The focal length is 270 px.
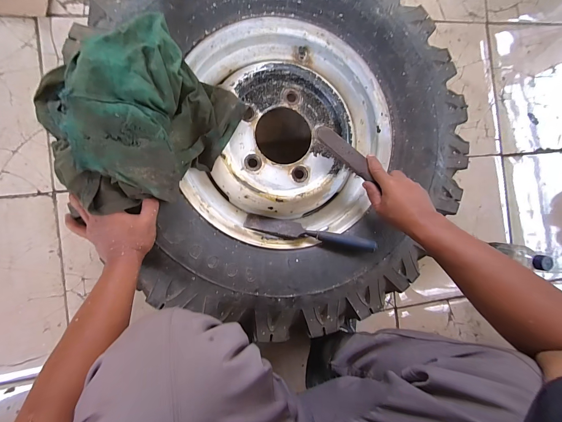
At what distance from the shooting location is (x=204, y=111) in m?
0.485

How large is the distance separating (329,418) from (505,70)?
1028mm

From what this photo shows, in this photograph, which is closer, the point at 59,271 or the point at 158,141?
the point at 158,141

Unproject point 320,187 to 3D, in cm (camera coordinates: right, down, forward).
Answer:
(7.9, -4.8, 53.6)

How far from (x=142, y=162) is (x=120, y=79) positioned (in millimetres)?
118

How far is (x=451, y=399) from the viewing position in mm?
274

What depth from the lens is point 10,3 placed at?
0.598 m

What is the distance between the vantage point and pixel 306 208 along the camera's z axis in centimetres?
55.5

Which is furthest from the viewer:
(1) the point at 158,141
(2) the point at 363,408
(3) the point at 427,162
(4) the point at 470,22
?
(4) the point at 470,22

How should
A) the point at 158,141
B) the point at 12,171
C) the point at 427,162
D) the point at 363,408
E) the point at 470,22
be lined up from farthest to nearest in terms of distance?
the point at 470,22 → the point at 12,171 → the point at 427,162 → the point at 158,141 → the point at 363,408

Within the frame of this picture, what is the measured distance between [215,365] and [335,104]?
49.7 cm

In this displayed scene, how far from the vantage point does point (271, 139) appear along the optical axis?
2.263 feet

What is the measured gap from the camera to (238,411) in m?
0.226

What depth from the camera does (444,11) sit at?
785 mm

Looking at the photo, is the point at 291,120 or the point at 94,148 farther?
the point at 291,120

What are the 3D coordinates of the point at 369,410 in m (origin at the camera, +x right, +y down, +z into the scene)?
(0.110, 0.246, 0.331)

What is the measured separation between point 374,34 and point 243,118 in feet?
0.994

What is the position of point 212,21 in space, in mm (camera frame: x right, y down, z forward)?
(-124, -342, 487)

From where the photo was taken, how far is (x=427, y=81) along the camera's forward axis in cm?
53.1

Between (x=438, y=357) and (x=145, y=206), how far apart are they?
447 millimetres

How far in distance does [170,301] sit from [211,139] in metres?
0.293

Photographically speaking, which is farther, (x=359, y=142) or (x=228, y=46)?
(x=359, y=142)

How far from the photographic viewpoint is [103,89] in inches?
14.82
